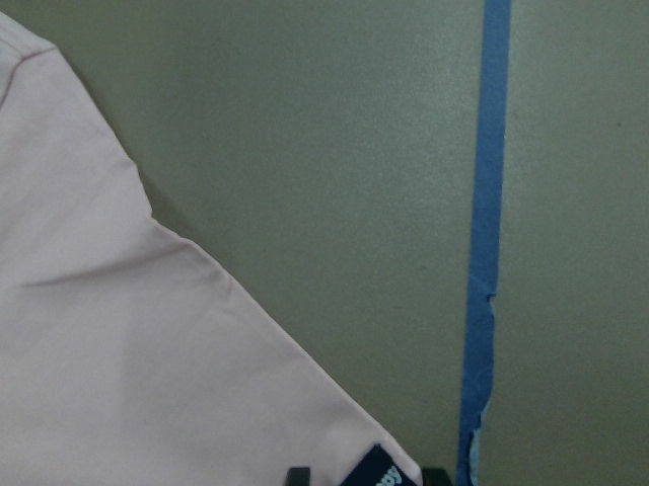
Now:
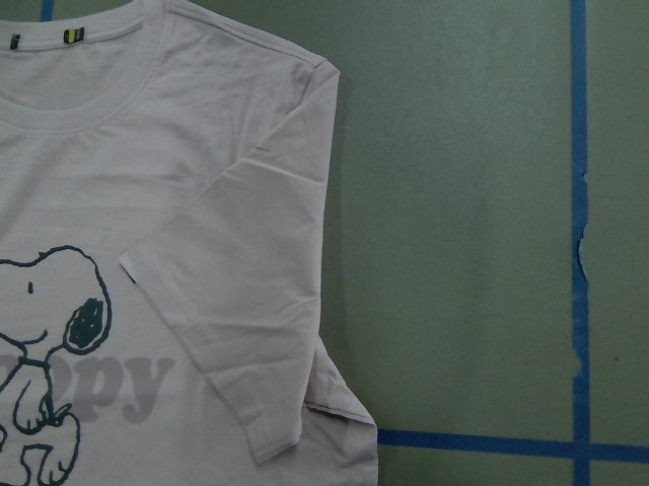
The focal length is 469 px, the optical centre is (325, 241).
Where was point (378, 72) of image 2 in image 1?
[149, 77]
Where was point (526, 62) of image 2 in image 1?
[405, 82]
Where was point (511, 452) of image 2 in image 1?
out of view
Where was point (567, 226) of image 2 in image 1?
[452, 397]
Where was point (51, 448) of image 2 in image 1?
out of view
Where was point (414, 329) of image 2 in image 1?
out of view
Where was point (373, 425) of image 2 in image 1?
out of view
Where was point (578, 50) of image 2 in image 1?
[496, 68]
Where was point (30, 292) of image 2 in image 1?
out of view
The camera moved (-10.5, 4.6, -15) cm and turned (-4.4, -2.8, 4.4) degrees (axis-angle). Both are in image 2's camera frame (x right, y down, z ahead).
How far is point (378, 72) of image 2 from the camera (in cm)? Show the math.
Same point in image 1: (149, 77)
Lens distortion: small
Without the rotation = (149, 77) rotated by (4.4, 2.8, -4.4) degrees = (157, 52)
Disparity in x = 157 - 378 = -221 px
Pixels from centre = 157 - 325 = -168 px
Depth = (focal length · move right - pixels from centre · move ahead) / disparity = (469 · (-10.5) - (-168) · (-15)) / (-221) = (-4924.5 - 2520) / (-221) = -7444.5 / (-221) = 33.7 cm
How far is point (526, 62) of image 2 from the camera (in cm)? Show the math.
Same point in image 1: (405, 82)
Lens distortion: small
Without the rotation = (405, 82) rotated by (4.4, 2.8, -4.4) degrees = (417, 32)
Disparity in x = 417 - 526 = -109 px
Pixels from centre = 417 - 325 = 92 px
Depth = (focal length · move right - pixels from centre · move ahead) / disparity = (469 · (-10.5) - 92 · (-15)) / (-109) = (-4924.5 - (-1380)) / (-109) = -3544.5 / (-109) = 32.5 cm
